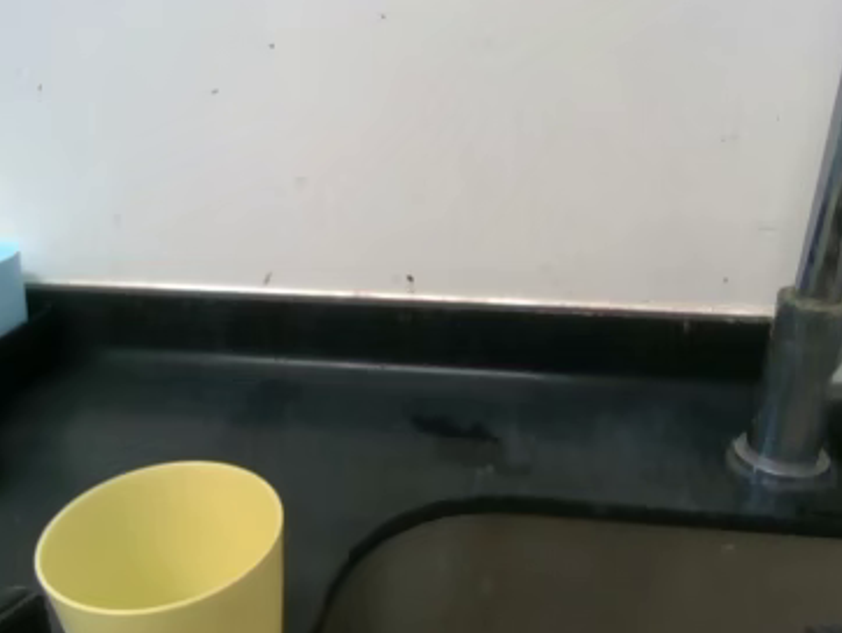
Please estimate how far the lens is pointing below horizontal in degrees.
23 degrees
